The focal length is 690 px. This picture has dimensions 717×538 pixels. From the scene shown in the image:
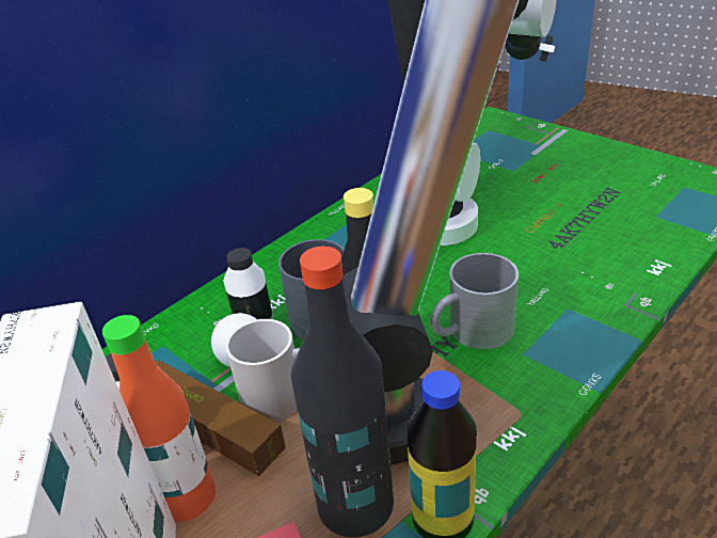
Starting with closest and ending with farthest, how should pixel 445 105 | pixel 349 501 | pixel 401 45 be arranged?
pixel 445 105, pixel 349 501, pixel 401 45

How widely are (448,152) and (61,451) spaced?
34.1 cm

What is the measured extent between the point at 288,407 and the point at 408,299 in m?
0.234

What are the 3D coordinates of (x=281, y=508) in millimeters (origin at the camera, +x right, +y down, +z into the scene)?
(-77, 238, 686)

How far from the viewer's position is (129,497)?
1.785 ft

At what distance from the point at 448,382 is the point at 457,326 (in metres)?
0.292

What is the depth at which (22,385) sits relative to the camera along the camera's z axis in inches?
17.43

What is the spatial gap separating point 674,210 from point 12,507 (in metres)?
0.972

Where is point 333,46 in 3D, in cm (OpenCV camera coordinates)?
(-4.4, -39.0, 121.0)

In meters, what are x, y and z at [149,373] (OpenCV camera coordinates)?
(-0.178, 0.089, 0.591)

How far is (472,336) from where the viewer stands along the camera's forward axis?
2.738ft

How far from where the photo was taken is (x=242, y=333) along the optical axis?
0.773 meters

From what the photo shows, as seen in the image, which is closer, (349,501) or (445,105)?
(445,105)

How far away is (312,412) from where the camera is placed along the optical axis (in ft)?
1.827

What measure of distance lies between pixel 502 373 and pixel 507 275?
0.122 meters

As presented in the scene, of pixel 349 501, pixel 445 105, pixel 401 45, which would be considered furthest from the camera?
pixel 401 45

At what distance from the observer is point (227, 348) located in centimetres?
74.2

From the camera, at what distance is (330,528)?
0.660 m

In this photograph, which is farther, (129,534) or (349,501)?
(349,501)

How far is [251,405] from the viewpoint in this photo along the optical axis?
0.761 meters

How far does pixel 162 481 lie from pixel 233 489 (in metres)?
0.088

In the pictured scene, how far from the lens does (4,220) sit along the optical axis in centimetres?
89.0
